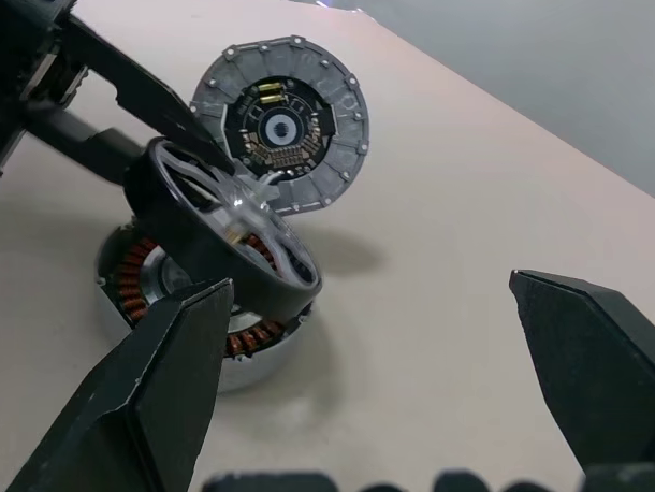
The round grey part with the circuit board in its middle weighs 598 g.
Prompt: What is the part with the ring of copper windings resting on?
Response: a pale tabletop

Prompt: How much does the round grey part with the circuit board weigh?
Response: 598 g

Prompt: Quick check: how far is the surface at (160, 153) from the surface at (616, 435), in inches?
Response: 5.5 in

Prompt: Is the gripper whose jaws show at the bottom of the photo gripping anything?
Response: No, its dark jaws are wide open with nothing held between them.

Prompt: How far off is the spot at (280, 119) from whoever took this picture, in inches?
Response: 8.4 in

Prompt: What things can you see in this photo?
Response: dark gripper jaws, a black ring with cables, a part with copper windings, a round grey part with a circuit board, a pale table

